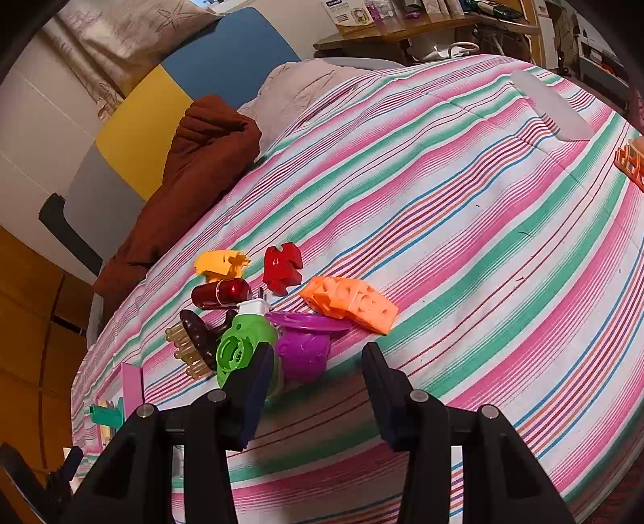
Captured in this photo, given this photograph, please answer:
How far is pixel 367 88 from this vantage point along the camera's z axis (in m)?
0.329

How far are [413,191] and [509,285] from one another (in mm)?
110

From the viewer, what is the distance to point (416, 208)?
0.617ft

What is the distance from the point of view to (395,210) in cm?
19.8

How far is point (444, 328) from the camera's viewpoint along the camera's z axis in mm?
137

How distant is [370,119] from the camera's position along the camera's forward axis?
0.913ft

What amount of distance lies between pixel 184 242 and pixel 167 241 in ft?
0.140

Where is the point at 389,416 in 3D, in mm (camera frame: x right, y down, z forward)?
(23, 51, 69)

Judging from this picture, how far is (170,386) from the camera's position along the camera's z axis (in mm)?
212

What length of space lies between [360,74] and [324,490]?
1.882ft

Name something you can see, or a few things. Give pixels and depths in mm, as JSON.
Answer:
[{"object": "brown blanket", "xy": [193, 173], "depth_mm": 315}, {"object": "striped bedspread", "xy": [464, 210], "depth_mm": 170}, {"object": "dark red cylinder", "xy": [222, 295], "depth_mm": 214}, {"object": "brown brush", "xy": [197, 339], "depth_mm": 165}]

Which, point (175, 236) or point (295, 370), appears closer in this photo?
point (295, 370)

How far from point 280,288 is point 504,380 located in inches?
7.06

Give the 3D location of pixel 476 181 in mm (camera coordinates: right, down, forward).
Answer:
(131, -71, 176)

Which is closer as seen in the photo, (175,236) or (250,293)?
(250,293)

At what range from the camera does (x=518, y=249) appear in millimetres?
133

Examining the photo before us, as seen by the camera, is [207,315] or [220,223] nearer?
[207,315]

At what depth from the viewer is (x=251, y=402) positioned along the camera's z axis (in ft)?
0.237
